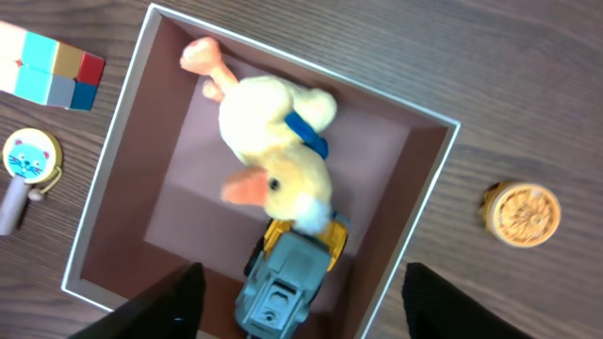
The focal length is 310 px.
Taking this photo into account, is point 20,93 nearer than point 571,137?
Yes

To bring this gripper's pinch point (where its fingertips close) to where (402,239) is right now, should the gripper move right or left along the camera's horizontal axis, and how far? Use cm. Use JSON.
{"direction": "right", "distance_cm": 6.2}

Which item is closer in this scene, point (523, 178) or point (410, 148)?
point (410, 148)

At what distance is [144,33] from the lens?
0.18m

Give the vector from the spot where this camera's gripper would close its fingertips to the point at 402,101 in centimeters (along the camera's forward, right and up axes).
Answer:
(7.8, 5.9, 7.3)

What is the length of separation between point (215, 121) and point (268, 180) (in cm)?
10.2

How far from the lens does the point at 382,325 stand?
0.28m

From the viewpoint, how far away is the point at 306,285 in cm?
20.8

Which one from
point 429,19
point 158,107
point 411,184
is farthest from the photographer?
point 429,19

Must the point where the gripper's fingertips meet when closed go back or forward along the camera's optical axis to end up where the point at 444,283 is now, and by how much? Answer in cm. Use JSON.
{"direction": "back", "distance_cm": 1.9}

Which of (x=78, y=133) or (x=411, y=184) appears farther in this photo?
(x=78, y=133)

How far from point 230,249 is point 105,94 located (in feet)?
0.59

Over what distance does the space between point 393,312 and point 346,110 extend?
188 millimetres

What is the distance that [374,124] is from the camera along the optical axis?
261mm

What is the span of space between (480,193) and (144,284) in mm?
281

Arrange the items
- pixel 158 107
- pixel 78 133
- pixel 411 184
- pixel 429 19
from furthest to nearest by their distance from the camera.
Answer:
pixel 78 133 > pixel 429 19 > pixel 158 107 > pixel 411 184

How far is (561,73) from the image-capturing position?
0.812 feet

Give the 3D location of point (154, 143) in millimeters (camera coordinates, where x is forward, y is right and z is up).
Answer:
(238, -113, 19)

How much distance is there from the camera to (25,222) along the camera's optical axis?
0.970 feet

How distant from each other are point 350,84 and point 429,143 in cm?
6.6

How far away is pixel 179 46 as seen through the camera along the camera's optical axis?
0.22 metres

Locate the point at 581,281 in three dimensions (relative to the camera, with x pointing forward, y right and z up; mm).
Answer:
(263, 246, -98)

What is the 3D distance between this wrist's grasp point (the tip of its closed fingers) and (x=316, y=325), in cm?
19.3

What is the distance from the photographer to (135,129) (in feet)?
0.67

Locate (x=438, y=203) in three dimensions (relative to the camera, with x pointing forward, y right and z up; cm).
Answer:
(26.5, 12.2, -3.1)

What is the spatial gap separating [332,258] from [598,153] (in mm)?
242

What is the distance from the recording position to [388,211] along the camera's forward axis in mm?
228
